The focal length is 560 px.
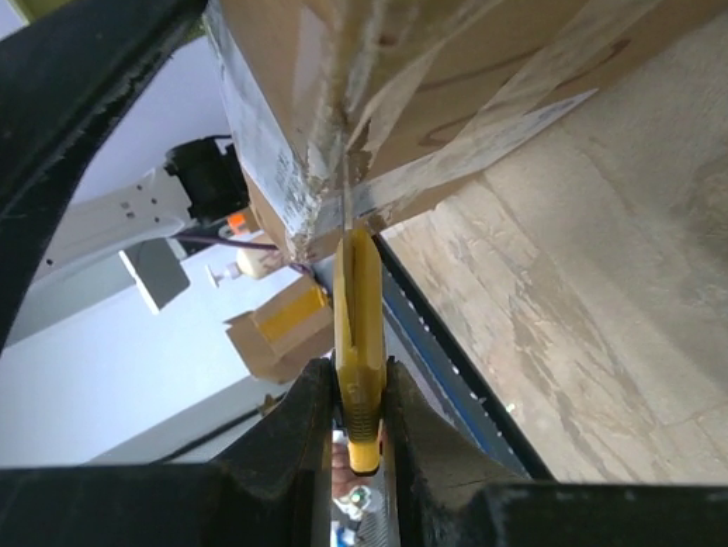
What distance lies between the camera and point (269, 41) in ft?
0.269

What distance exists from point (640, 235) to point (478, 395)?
0.890ft

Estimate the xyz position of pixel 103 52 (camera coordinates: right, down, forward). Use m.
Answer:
(-0.049, -0.041, 0.106)

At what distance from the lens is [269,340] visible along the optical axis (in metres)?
1.003

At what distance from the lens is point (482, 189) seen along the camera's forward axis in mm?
224

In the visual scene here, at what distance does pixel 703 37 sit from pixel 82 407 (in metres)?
3.176

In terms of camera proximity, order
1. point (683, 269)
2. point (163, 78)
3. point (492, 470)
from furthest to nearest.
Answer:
point (163, 78) → point (683, 269) → point (492, 470)

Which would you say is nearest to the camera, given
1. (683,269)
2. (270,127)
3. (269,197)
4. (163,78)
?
(270,127)

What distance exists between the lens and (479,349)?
0.340 metres

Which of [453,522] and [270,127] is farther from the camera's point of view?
[270,127]

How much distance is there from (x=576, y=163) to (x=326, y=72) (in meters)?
0.113

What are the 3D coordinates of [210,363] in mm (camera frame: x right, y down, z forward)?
(-802, 469, 2858)

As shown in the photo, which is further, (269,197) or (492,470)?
(269,197)

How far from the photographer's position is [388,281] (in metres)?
0.493

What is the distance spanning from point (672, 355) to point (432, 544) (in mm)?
135

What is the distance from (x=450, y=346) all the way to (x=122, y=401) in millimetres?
2785

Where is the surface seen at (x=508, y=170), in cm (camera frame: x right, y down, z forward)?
(5.1, -3.6, 19.7)

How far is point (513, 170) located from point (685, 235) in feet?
0.237

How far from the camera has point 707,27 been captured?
3.96 inches

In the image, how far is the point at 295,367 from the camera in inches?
42.01

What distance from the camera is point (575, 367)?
0.222 m

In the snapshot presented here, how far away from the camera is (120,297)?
309.0cm

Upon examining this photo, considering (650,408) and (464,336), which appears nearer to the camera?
(650,408)
